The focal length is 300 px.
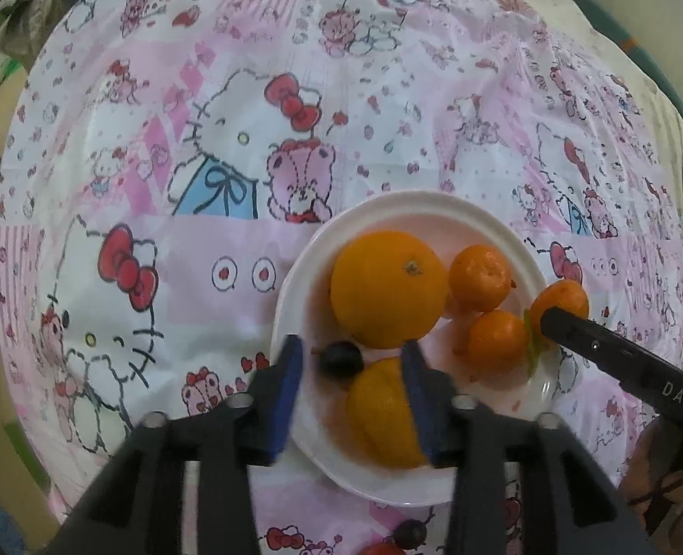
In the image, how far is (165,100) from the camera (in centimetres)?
15.7

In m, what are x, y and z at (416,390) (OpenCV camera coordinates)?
(0.024, 0.037, 0.089)

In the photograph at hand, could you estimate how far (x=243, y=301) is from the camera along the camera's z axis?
15.3cm

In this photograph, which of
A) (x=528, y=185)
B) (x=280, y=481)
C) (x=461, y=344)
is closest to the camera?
(x=280, y=481)

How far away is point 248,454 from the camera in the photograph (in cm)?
6.6

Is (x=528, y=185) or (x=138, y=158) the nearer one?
(x=138, y=158)

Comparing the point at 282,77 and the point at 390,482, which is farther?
the point at 282,77

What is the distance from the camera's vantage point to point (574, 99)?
24.9cm

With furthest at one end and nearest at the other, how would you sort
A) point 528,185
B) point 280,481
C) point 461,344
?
point 528,185
point 461,344
point 280,481

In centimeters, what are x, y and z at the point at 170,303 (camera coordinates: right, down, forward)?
(-9.3, 1.5, 14.2)

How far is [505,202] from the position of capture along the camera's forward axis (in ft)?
0.688

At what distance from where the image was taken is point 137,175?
14.0cm

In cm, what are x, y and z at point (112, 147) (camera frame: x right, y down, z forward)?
(-14.8, -8.2, 13.4)

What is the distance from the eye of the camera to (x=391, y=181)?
0.188 meters

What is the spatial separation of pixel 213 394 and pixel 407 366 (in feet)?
0.346

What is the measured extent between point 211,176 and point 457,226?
16.2cm

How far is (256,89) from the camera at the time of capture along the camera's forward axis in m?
0.181

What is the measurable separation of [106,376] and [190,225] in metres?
0.099

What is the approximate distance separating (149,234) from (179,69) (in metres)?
0.143

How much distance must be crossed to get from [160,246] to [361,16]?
292 millimetres

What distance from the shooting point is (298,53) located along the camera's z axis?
0.202 meters

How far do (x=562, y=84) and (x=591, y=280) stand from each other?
273 mm
